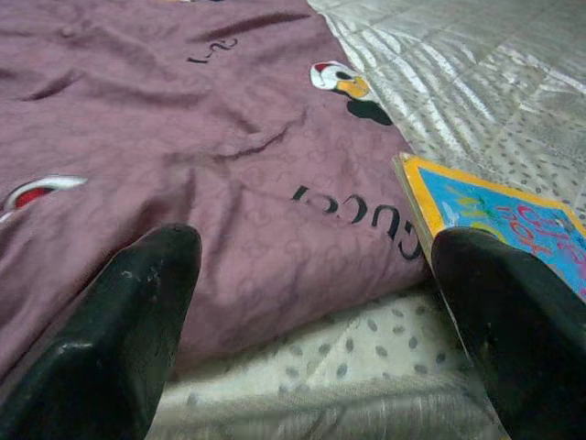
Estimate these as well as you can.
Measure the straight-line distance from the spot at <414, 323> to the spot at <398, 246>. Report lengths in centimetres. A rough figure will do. 5 cm
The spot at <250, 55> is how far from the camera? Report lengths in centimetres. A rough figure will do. 42 cm
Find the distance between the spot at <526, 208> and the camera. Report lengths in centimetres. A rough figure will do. 31 cm
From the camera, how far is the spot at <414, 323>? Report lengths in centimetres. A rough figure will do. 23 cm
